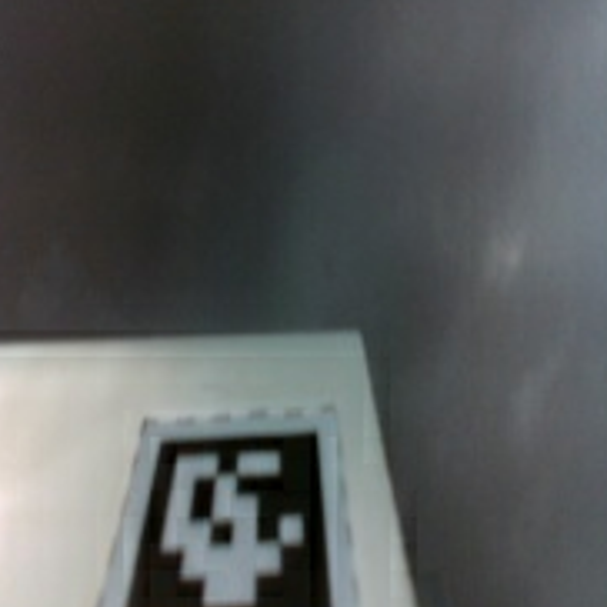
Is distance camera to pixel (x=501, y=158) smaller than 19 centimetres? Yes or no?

Yes.

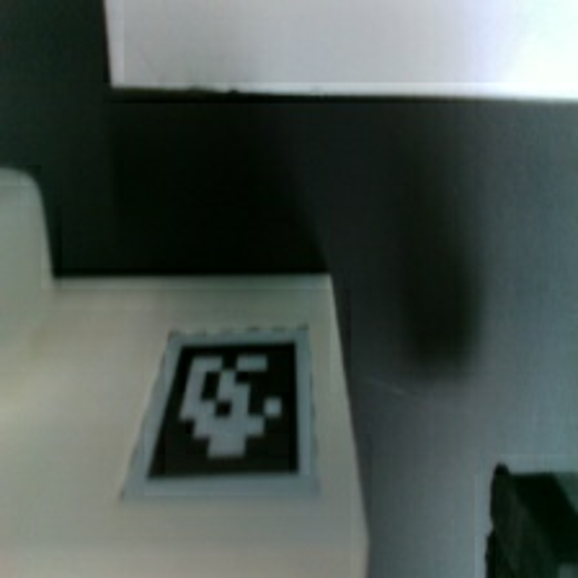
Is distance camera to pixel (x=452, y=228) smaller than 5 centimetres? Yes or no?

No.

